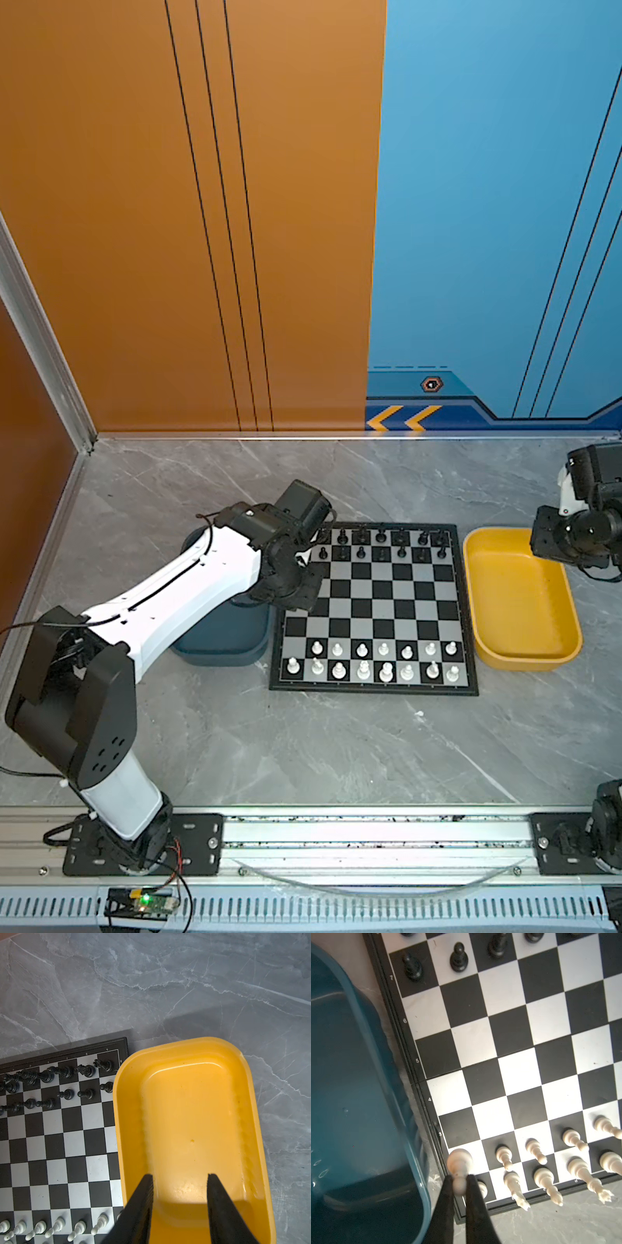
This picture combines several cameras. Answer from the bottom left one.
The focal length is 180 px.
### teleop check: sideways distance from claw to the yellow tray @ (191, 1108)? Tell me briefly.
Approximately 21 millimeters to the right.

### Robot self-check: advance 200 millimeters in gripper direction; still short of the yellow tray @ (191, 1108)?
Nope

